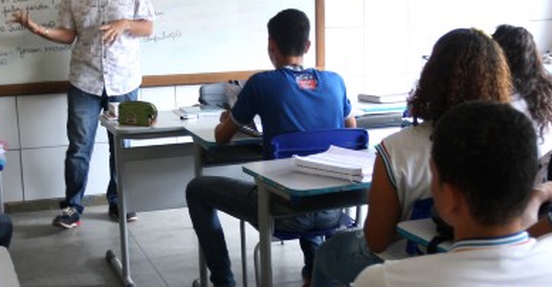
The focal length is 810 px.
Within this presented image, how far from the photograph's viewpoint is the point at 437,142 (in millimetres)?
1464

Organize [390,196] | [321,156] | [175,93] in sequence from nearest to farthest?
1. [390,196]
2. [321,156]
3. [175,93]

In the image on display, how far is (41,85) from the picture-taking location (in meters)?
4.77

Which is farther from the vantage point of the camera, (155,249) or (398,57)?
(398,57)

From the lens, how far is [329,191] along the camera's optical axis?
2399mm

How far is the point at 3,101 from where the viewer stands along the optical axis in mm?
4733

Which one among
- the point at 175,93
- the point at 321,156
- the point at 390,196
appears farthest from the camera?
the point at 175,93

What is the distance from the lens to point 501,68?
2222 millimetres

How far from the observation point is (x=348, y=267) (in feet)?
7.92

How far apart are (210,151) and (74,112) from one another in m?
1.60

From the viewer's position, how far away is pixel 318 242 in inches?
134

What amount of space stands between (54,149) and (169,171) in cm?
147

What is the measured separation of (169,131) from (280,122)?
0.64 m

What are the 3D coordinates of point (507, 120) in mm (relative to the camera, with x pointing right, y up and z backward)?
(402, 41, -1424)

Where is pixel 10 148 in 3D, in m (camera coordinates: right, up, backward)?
(-1.61, -0.03, -4.81)

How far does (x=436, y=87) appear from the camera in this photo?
2216 millimetres

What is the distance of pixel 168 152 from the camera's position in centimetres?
370

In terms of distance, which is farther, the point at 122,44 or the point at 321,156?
the point at 122,44

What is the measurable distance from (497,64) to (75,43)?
3050mm

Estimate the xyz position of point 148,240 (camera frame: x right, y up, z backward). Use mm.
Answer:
(-702, -533, -4394)

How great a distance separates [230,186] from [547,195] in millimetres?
1338

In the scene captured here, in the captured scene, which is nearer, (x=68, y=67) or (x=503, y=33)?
(x=503, y=33)

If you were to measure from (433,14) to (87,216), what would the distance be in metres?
2.74
